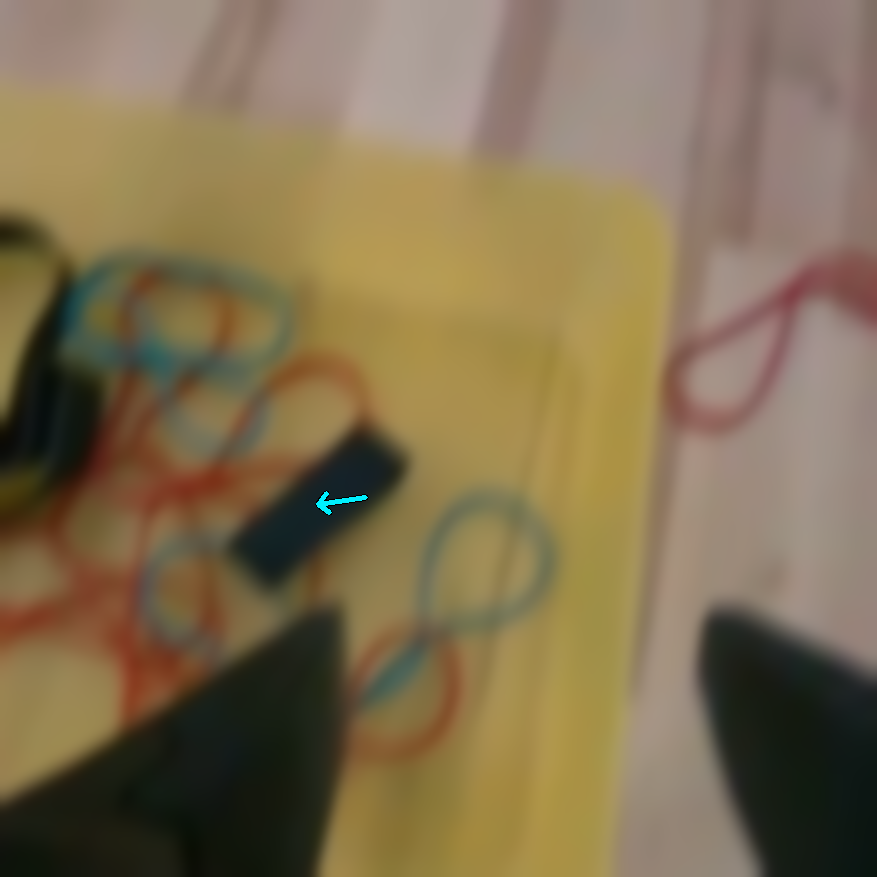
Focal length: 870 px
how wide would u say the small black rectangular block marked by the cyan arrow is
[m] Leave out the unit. 0.019
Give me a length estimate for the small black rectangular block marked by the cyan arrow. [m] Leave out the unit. 0.053
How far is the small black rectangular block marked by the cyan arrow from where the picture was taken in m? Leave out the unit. 0.242
